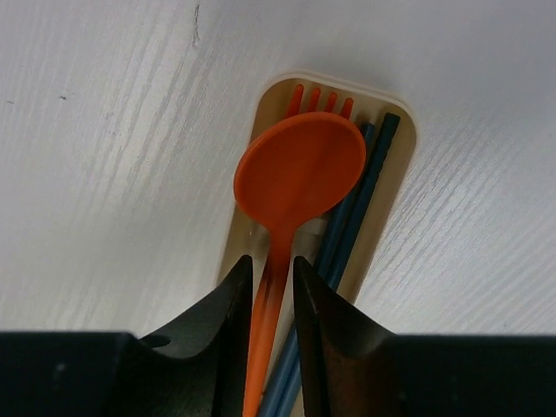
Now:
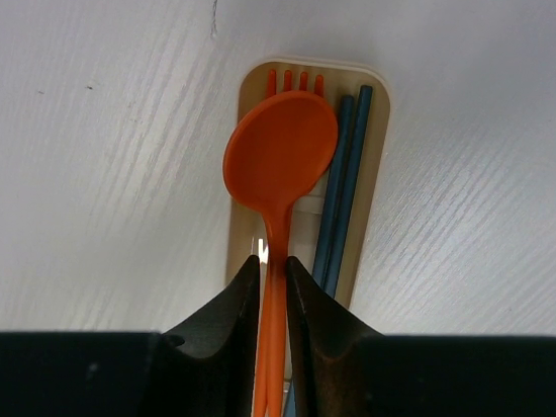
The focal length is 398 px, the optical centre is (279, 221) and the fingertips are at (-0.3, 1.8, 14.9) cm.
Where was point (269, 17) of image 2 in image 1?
[256, 25]
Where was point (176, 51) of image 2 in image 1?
[156, 59]
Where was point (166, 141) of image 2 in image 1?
[147, 154]
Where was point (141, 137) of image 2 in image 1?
[119, 150]
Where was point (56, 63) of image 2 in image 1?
[25, 71]
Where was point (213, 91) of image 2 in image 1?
[196, 103]
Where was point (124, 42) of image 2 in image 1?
[99, 49]
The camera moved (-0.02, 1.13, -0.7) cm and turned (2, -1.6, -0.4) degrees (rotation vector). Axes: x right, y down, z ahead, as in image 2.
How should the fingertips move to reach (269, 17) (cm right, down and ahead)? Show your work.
Match in image 1: (256, 25)
Lens distortion: small
Without the rotation = (256, 25) rotated by (-2, 1.6, 0.4) degrees = (269, 42)
Parallax in y = 42 - 17 = 25 px
Pixels from centre = 42 - 221 = -179 px
Depth = (focal length × move down - pixels from centre × move ahead) / parallax = (398 × 1.13 - (-179) × (-0.7)) / 25 = (449.74 - 125.3) / 25 = 324.44 / 25 = 13.0 cm
Right of the camera = (x - centre x) × depth / focal length = (269 - 279) × 13.0 / 398 = -0.3 cm
Down from the camera = (y - centre y) × depth / focal length = (17 - 221) × 13.0 / 398 = -6.7 cm
Offset = (right, down, depth) - fingertips = (-0.3, -6.7, 13.0) - (-0.3, 1.8, 14.9) = (0.0, -8.5, -1.9) cm
Would closing now pinch that exact spot? no
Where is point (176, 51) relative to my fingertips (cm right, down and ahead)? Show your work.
Match in image 1: (156, 59)
Lens distortion: small
Without the rotation = (156, 59) rotated by (-2, 1.6, 0.4) degrees = (171, 75)
Parallax in y = 75 - 51 = 24 px
Pixels from centre = 75 - 221 = -146 px
Depth = (focal length × move down - pixels from centre × move ahead) / parallax = (398 × 1.13 - (-146) × (-0.7)) / 24 = (449.74 - 102.2) / 24 = 347.54 / 24 = 14.5 cm
Right of the camera = (x - centre x) × depth / focal length = (176 - 279) × 14.5 / 398 = -3.8 cm
Down from the camera = (y - centre y) × depth / focal length = (51 - 221) × 14.5 / 398 = -6.2 cm
Offset = (right, down, depth) - fingertips = (-3.8, -6.2, 14.5) - (-0.3, 1.8, 14.9) = (-3.5, -8.0, -0.4) cm
Would closing now pinch that exact spot? no
